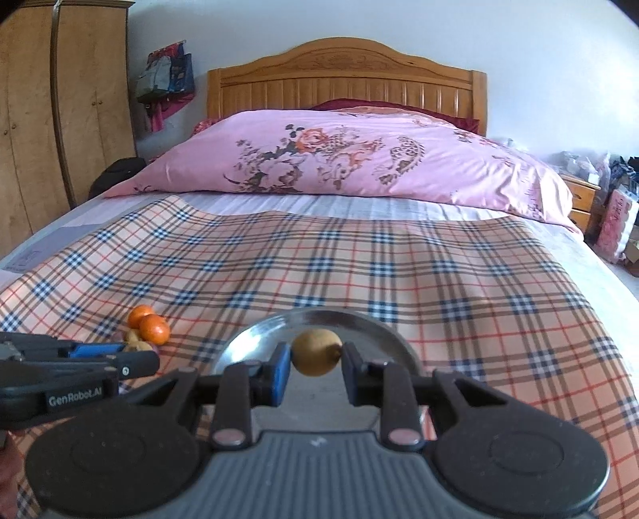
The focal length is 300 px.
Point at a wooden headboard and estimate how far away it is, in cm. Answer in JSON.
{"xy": [318, 71], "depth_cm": 165.3}
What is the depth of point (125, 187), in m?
0.960
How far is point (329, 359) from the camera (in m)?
0.136
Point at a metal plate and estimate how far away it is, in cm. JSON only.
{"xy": [316, 402], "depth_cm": 28.3}
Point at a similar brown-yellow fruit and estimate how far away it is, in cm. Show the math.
Pixel: (316, 350)
Endpoints: (316, 328), (316, 376)
Size in pixels = 376 - 328 = 48 px
Physical size: about 2.3 cm
Distance = focal length * physical size / size in pixels = 300 * 2.3 / 48 = 14.4 cm
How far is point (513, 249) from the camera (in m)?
0.477
